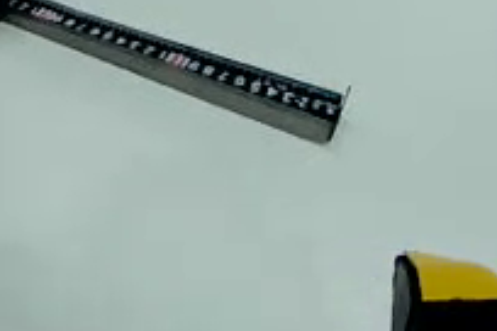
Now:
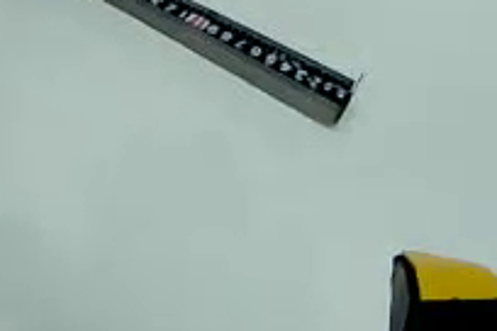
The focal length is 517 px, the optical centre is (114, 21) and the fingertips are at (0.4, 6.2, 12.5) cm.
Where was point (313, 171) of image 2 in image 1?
[307, 188]
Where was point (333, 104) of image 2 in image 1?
[323, 121]
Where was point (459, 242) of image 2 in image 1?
[459, 242]
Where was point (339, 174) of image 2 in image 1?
[334, 187]
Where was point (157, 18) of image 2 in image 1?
[136, 62]
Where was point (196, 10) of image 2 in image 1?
[174, 49]
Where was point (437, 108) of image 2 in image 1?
[426, 108]
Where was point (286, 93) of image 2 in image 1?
[274, 117]
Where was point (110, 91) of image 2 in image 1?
[98, 139]
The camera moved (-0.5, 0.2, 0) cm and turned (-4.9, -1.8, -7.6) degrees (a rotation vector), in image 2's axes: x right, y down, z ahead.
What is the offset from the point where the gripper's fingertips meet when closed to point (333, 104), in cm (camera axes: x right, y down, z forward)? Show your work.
Same point in image 1: (323, 121)
Lens distortion: too large to triangulate
Depth ≈ 26.4 cm
Right of the camera ≈ 12.1 cm
Down from the camera ≈ 4.5 cm
Offset = (right, down, depth) − fingertips = (12.1, 4.5, 26.4) − (0.4, 6.2, 12.5) = (11.7, -1.7, 13.9) cm
Would closing now pinch that exact spot? no
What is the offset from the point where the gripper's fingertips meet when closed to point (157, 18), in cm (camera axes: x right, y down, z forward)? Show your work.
Same point in image 1: (136, 62)
Lens distortion: small
With the camera's turn undone = (136, 62) rotated by (4.9, 1.8, 7.6) degrees = (149, 21)
Shift in x = 149 − 157 = -8 px, too small to triangulate
Depth ≈ 31.7 cm
Right of the camera = (x − centre x) × depth ÷ focal length = (157 − 114) × 31.7 ÷ 517 = 2.6 cm
Down from the camera = (y − centre y) × depth ÷ focal length = (18 − 21) × 31.7 ÷ 517 = -0.2 cm
Offset = (right, down, depth) − fingertips = (2.6, -0.2, 31.7) − (0.4, 6.2, 12.5) = (2.2, -6.4, 19.2) cm
Would closing now pinch that exact spot? no
